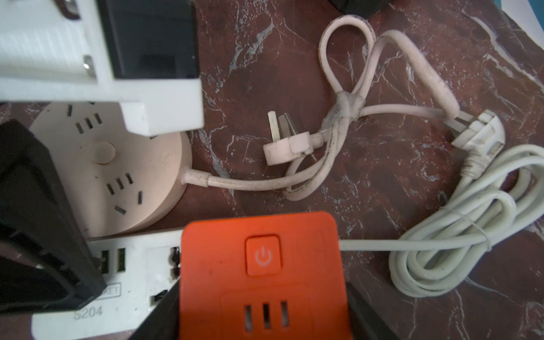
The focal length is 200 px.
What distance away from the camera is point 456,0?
243 mm

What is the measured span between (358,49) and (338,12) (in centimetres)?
4.4

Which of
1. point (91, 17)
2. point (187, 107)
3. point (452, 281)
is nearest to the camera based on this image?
point (91, 17)

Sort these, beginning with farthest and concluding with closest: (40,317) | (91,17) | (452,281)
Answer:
(452,281), (40,317), (91,17)

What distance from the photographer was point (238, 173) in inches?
6.67

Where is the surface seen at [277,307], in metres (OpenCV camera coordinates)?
(0.002, 0.045, 0.073)

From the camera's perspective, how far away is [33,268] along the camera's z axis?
0.097 metres

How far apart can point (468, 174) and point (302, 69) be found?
0.547 ft

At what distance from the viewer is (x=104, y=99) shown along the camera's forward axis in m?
0.065

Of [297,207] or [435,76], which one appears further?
[297,207]

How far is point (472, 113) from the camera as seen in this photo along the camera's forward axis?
8.51 inches

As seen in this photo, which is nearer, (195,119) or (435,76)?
(195,119)

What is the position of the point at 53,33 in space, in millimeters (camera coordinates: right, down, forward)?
(-70, -41, 60)

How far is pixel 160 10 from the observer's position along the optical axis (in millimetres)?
65

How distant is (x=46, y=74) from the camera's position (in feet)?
0.195

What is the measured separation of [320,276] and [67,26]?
11.7cm

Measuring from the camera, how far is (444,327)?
0.172m

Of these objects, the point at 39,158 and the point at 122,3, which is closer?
the point at 122,3

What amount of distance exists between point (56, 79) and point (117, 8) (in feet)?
0.092

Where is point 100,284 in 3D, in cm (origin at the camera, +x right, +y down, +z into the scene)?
(-9.4, 5.8, 10.7)

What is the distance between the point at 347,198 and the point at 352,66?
0.123 m

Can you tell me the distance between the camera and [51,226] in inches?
3.14

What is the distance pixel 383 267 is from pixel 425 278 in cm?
2.8
